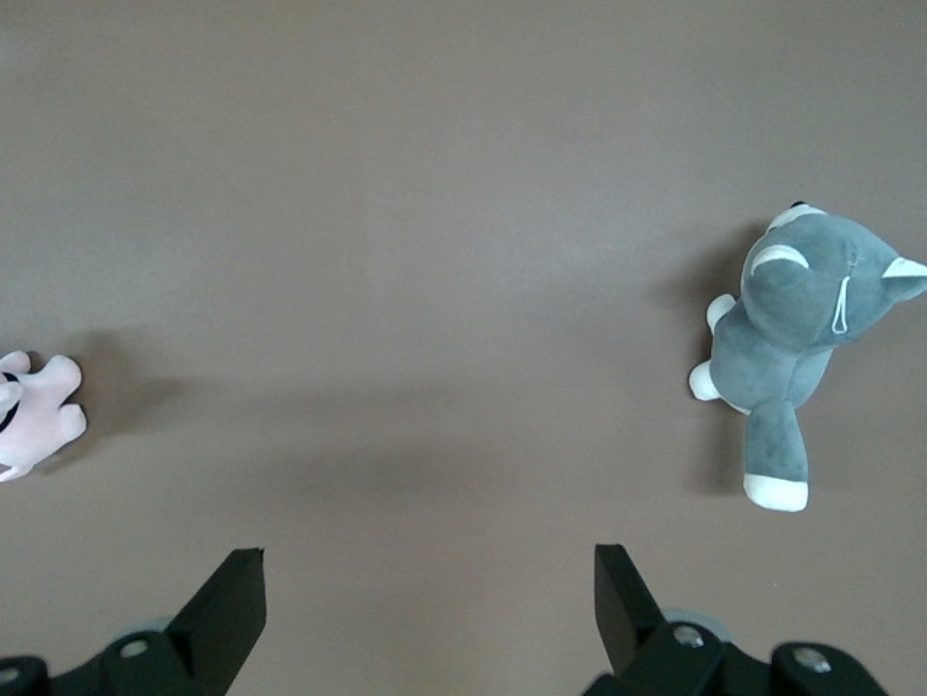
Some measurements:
forward reach from fingertips to the toy at (821, 279): 280 mm
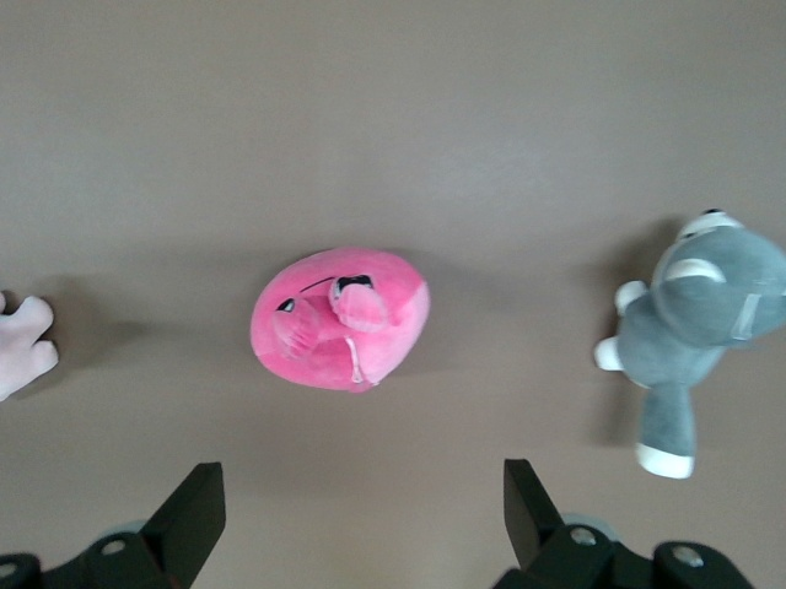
forward reach from fingertips to the toy at (716, 297): 254 mm
